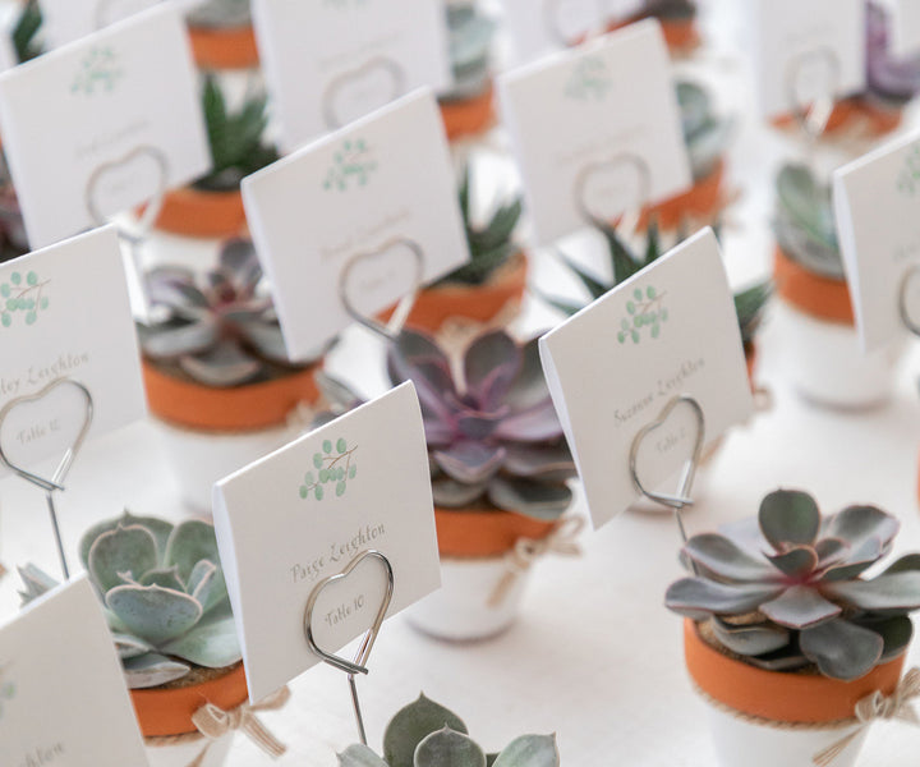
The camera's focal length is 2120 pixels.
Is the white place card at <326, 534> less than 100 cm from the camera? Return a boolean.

True

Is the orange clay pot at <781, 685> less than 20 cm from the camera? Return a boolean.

False

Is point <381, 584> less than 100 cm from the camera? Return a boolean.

True

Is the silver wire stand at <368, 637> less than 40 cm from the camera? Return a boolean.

False

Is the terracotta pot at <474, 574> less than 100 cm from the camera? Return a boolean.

True

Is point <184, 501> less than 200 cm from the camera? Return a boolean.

True

